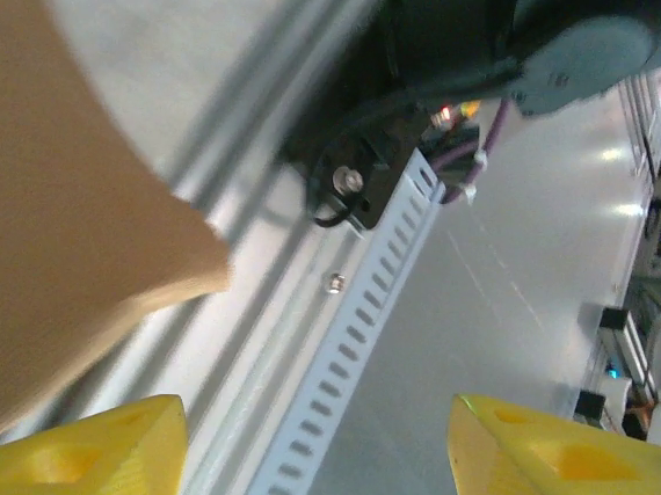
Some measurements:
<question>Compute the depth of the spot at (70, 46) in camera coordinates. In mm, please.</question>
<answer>142</answer>
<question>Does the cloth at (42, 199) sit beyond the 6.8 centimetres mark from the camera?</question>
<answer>Yes.</answer>
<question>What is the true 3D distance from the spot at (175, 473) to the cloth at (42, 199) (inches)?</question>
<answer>3.9</answer>
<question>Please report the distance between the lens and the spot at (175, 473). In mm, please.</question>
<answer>87</answer>
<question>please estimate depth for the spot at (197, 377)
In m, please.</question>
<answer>0.184</answer>
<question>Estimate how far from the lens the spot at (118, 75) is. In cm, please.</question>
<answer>15.3</answer>
